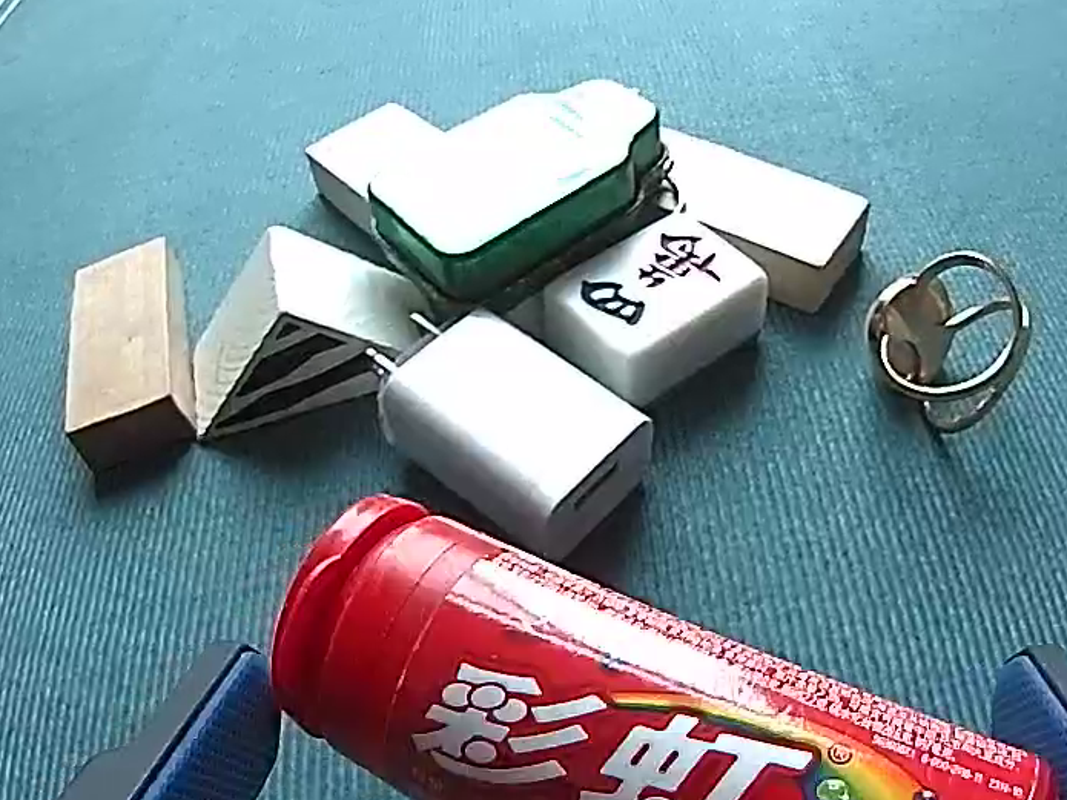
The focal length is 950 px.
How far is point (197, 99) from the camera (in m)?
0.30
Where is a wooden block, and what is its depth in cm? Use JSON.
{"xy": [125, 358], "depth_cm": 19.3}
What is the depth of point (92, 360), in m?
0.19
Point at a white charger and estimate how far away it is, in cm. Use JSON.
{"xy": [516, 430], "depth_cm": 16.8}
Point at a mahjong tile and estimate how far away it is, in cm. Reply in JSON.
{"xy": [657, 297], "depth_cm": 19.1}
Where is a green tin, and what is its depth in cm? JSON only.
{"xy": [519, 185], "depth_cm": 19.4}
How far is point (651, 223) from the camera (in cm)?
20.8
